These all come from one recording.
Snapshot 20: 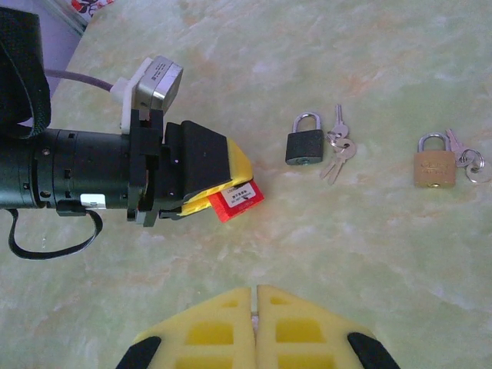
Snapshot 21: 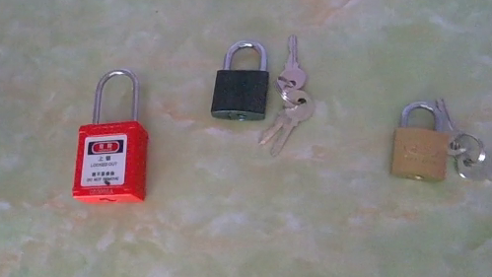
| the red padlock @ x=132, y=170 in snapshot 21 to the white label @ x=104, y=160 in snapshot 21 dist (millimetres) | 18 |
